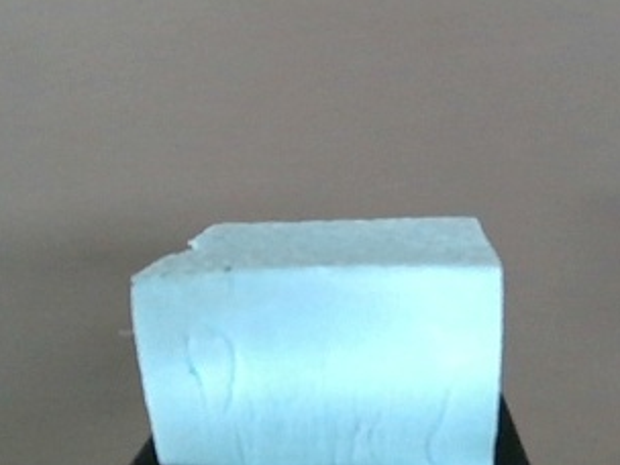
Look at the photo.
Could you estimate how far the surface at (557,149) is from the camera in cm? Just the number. 38.5
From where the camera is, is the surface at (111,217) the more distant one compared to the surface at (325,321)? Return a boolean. true
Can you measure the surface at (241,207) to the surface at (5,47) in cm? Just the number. 14.2
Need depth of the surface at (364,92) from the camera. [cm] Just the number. 38.8
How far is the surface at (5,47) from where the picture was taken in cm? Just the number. 40.1
